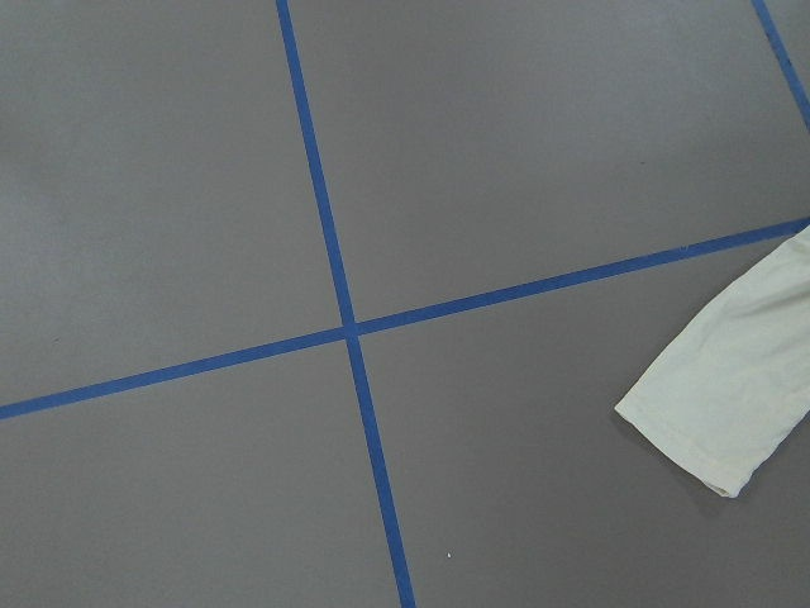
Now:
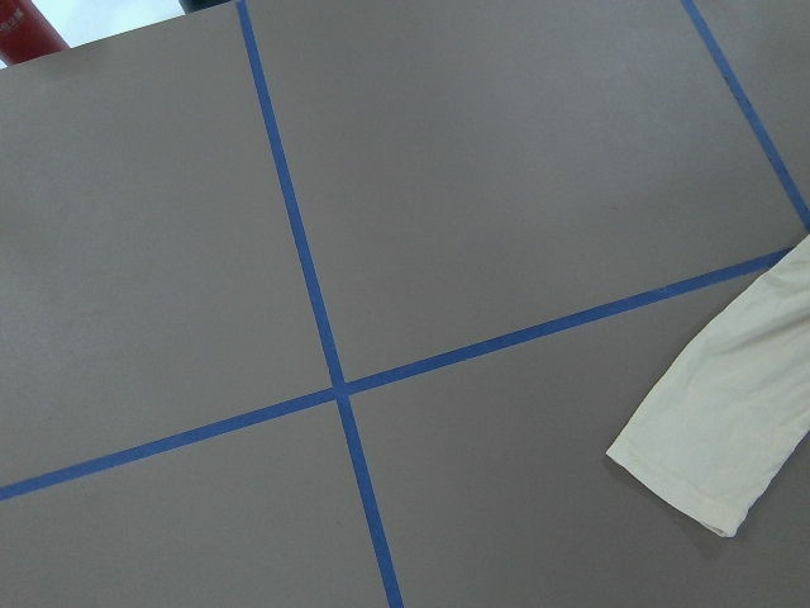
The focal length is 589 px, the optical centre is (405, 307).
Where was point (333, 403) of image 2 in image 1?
[342, 342]
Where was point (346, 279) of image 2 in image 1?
[362, 218]
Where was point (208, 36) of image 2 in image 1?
out of view
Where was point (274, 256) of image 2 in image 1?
[289, 190]
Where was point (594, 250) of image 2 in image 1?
[618, 204]
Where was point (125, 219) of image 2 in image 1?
[139, 144]
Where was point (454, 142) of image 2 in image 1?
[482, 84]
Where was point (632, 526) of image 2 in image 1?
[634, 481]
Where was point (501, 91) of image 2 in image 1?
[534, 34]
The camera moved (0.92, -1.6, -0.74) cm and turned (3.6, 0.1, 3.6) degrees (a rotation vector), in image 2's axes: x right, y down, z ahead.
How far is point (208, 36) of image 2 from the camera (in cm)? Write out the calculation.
Match in image 1: out of view, so can't triangulate
Depth ~ 56.2 cm
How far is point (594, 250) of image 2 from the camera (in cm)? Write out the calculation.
Match in image 1: (618, 204)
Lens distortion: small
Without the rotation = (618, 204) rotated by (-3.6, -0.1, -3.6) degrees = (609, 229)
Parallax in y = 229 - 250 = -21 px
Pixels from centre = 229 - 307 = -78 px
Depth = (focal length * move down - pixels from centre * move ahead) / parallax = (589 * (-1.6) - (-78) * (-0.74)) / (-21) = (-942.4 - 57.72) / (-21) = -1000.12 / (-21) = 47.6 cm
